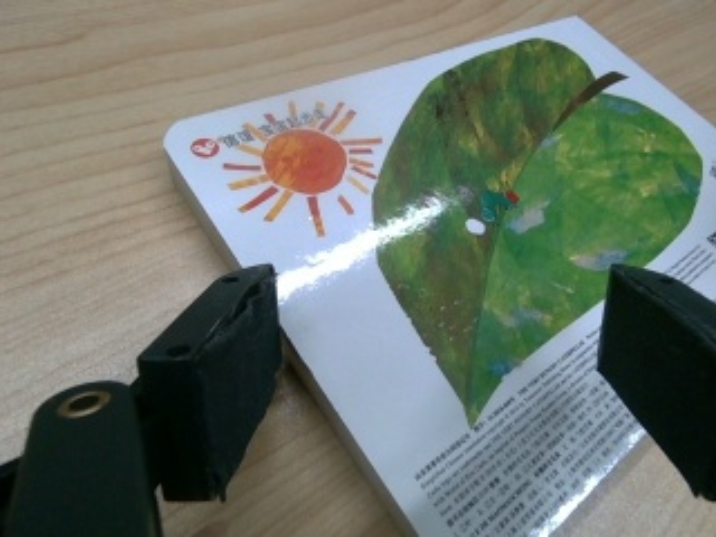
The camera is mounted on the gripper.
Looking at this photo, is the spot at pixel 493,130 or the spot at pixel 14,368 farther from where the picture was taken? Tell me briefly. My answer is the spot at pixel 493,130.
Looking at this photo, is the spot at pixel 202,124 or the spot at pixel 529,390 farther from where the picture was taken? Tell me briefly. My answer is the spot at pixel 202,124.
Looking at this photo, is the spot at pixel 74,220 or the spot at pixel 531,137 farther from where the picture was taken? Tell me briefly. My answer is the spot at pixel 531,137.
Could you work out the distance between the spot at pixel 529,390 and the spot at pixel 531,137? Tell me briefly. Just about 90 millimetres.
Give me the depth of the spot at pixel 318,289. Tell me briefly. About 100 millimetres from the camera.
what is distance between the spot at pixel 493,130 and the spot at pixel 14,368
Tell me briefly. Close to 136 millimetres.
